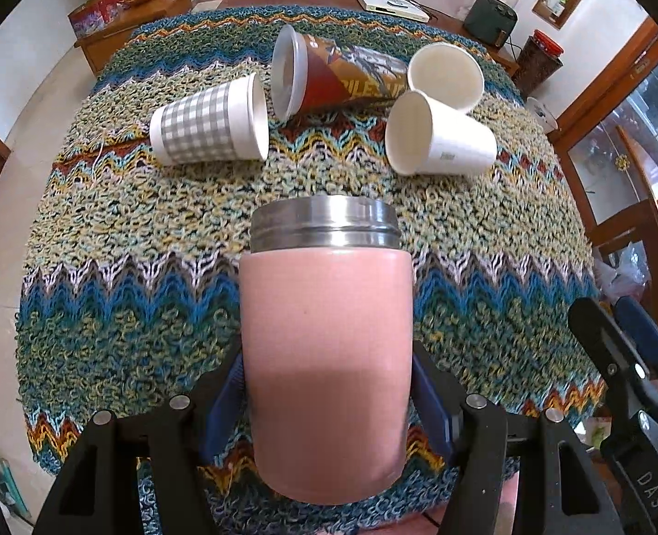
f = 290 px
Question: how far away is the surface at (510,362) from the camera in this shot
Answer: 0.200 meters

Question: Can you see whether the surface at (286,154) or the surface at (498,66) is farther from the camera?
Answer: the surface at (498,66)

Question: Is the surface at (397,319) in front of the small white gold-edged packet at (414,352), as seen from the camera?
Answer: no small white gold-edged packet in this image

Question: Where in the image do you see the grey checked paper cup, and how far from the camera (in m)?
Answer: (209,122), 0.164 meters

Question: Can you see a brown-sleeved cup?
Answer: yes

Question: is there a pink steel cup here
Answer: yes

